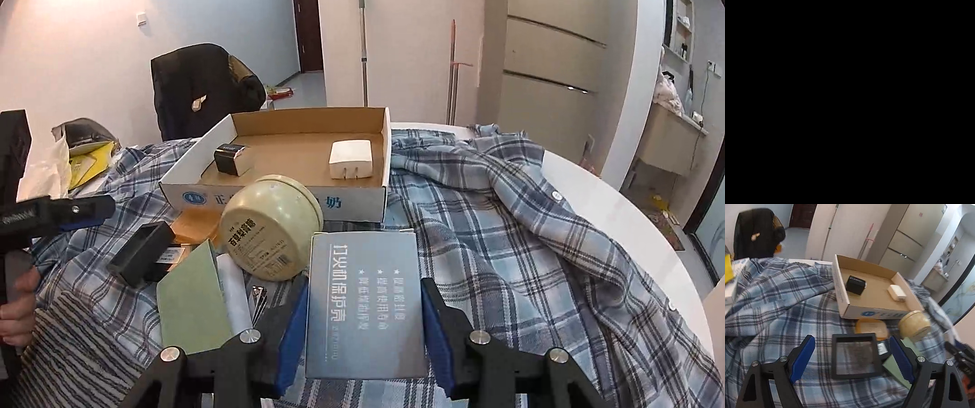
camera range to the spot at (811, 384): 11cm
depth of the spot at (796, 303): 18cm
the black charger at (856, 284) depth estimate: 25cm
estimated 3D distance, the spot at (764, 320) to the black charger at (856, 284): 20cm
the tray at (845, 294) range from camera: 18cm
range to the black square frame case at (856, 355): 17cm
